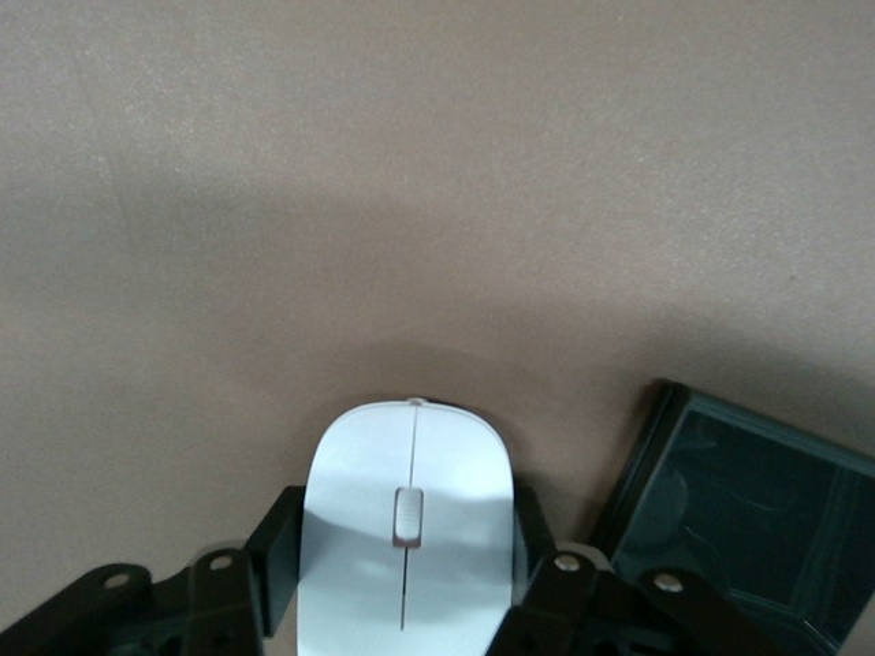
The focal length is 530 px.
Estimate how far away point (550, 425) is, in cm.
15.0
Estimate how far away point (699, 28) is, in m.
0.13
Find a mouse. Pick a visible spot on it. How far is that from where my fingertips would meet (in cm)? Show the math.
Where the fingertips would meet: pixel (408, 534), depth ≈ 16.4 cm
Mouse: pixel (408, 520), depth ≈ 14.2 cm
Ahead = object depth - fingertip depth = 14.2 - 16.4 = -2.2 cm
Right of the fingertips ≈ 0.1 cm
Down from the fingertips ≈ -1.2 cm
Distance = sqrt(ahead^2 + right^2 + down^2) = sqrt((-2.2)^2 + 0.1^2 + (-1.2)^2) = 2.5 cm
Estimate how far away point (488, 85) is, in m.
0.13
